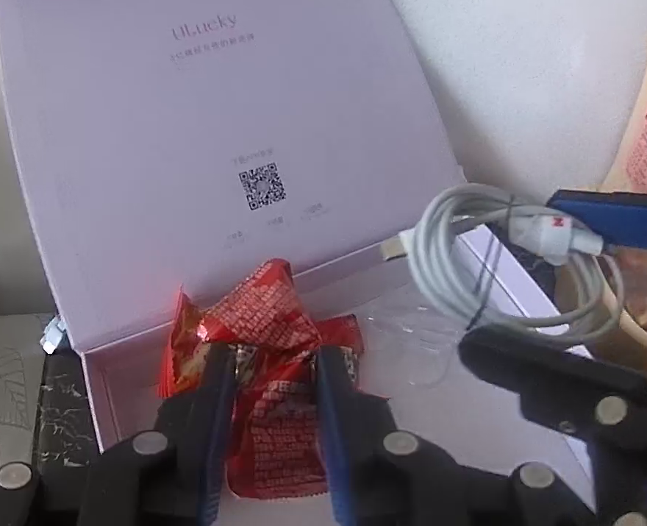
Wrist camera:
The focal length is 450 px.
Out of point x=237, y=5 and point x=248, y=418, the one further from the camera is point x=237, y=5.
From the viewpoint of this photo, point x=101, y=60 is 18.8 centimetres away.
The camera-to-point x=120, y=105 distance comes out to 19.1 centimetres.
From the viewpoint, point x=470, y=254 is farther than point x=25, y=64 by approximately 8.2 centimetres.
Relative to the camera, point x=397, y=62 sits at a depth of 23.3 centimetres.
